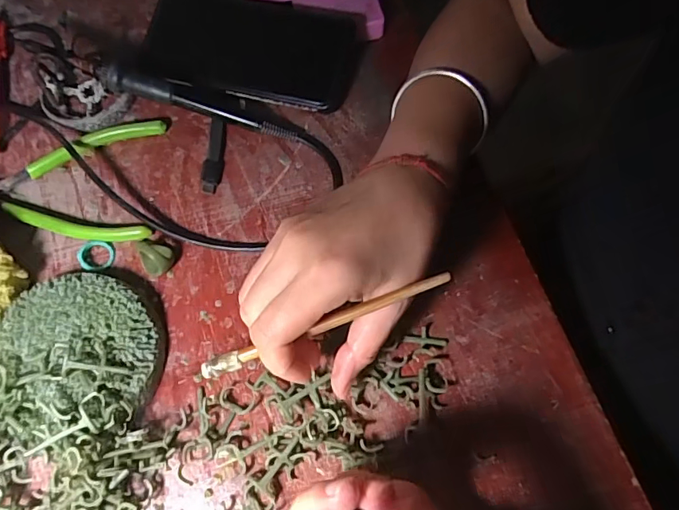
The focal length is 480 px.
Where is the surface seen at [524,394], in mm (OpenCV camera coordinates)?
(111, 84, 288)

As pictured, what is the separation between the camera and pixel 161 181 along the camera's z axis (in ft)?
1.15

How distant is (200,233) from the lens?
33.5cm

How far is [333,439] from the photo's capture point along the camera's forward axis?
0.27 meters

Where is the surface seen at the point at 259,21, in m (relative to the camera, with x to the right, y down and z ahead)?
(-0.064, -0.188, 0.385)

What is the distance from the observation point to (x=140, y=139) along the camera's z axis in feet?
1.21

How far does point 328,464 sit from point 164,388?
0.11 meters

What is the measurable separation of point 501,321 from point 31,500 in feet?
0.97

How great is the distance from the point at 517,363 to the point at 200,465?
0.20 metres

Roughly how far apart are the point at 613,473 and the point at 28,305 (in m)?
0.36

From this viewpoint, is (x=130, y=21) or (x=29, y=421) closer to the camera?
(x=29, y=421)

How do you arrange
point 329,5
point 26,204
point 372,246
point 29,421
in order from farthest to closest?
point 329,5 > point 26,204 > point 29,421 > point 372,246

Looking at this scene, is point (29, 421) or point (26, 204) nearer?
point (29, 421)

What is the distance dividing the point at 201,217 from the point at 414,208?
0.17 m

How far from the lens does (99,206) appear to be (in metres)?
0.34

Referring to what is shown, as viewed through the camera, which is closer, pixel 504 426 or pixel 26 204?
pixel 504 426

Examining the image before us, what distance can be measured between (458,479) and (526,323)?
0.10 m

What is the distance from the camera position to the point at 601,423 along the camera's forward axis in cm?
28.0

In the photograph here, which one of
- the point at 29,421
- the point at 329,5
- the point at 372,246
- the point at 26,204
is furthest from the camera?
the point at 329,5

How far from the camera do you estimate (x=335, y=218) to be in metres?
0.24

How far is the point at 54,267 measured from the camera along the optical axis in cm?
32.7

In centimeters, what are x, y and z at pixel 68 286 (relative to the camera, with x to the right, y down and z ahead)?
(-16.9, 2.0, 29.8)

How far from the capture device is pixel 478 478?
27.2 cm
